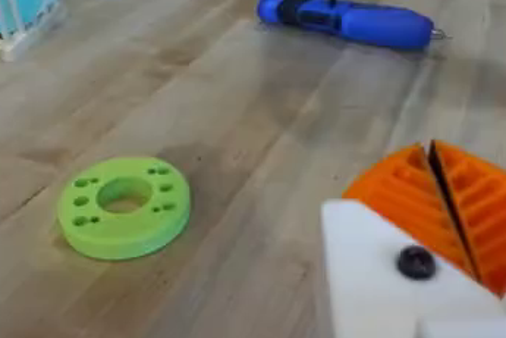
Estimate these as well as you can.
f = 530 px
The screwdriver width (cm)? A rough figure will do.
4 cm.

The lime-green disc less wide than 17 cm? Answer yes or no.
Yes.

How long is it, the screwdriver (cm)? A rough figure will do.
23 cm.

